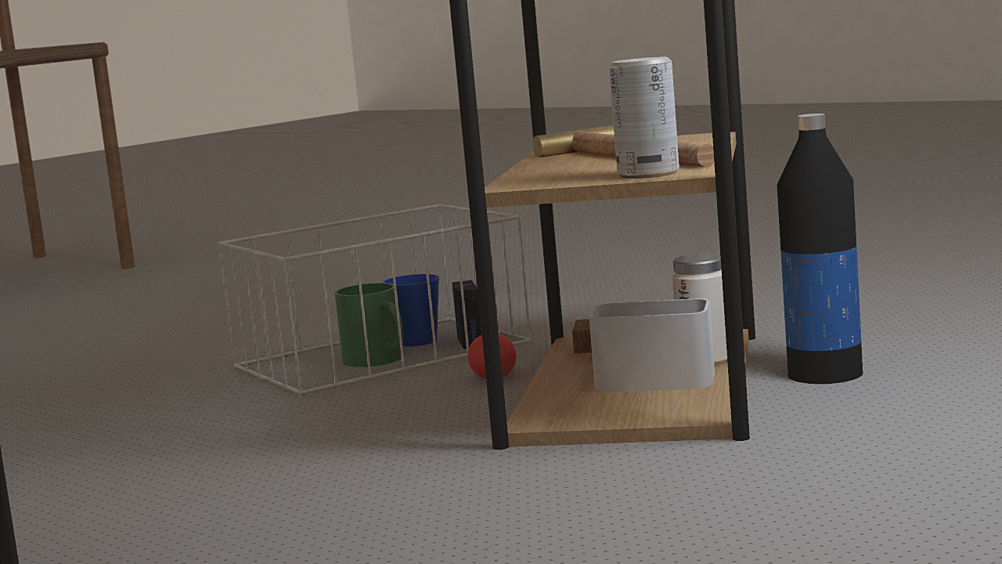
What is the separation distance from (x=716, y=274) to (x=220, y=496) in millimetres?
651

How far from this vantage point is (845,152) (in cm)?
393.4

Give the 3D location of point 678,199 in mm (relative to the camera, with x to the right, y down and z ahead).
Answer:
(393, -183, 3380)

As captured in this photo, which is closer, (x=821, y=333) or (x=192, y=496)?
(x=192, y=496)

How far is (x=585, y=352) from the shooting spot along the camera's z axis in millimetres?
1982

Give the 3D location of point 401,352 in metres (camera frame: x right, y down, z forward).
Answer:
(-0.132, 0.093, 2.031)

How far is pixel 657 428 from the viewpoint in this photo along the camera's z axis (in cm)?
162.2

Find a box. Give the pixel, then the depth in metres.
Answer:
(469,310), 2.128 metres

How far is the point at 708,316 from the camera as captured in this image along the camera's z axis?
5.787 ft

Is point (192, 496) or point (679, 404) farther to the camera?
point (679, 404)

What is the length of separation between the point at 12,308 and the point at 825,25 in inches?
132.39

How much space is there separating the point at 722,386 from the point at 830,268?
18.5cm

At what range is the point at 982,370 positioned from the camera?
177.9 cm

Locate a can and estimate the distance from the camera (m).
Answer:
[644,117], 1.587 m

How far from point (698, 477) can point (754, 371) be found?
40.1 centimetres

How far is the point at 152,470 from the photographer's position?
169.4cm

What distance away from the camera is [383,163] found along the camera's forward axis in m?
4.74

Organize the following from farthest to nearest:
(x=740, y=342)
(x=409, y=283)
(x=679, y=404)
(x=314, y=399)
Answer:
(x=409, y=283), (x=314, y=399), (x=679, y=404), (x=740, y=342)

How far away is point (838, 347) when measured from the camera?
1778mm
